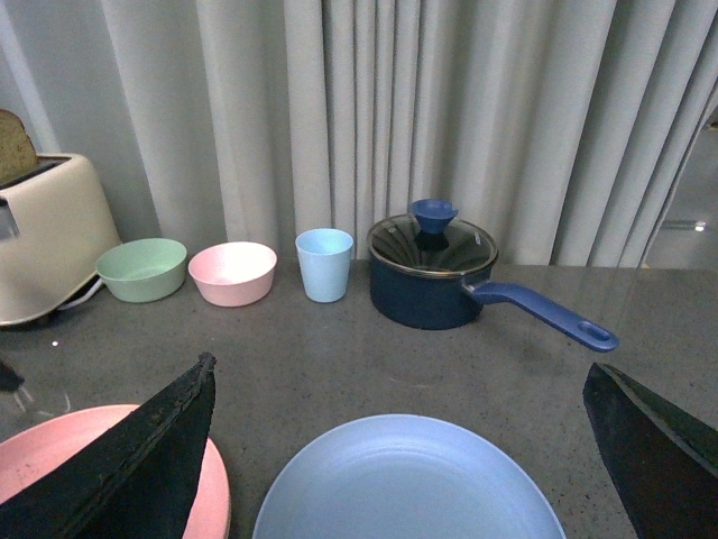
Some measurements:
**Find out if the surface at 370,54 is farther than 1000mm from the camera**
Nope

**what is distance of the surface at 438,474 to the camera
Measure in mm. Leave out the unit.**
376

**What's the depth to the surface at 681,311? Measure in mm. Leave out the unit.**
602

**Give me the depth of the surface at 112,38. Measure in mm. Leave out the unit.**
539

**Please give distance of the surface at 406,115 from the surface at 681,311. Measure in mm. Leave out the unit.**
458

